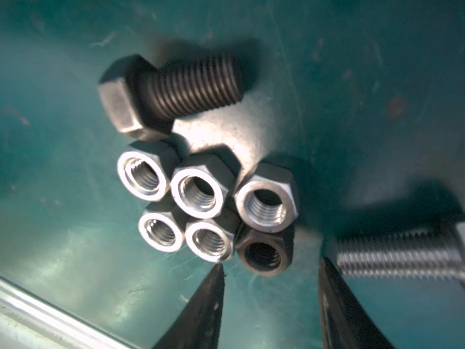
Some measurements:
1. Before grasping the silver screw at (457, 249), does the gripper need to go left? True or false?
false
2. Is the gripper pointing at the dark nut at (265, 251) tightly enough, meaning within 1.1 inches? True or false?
true
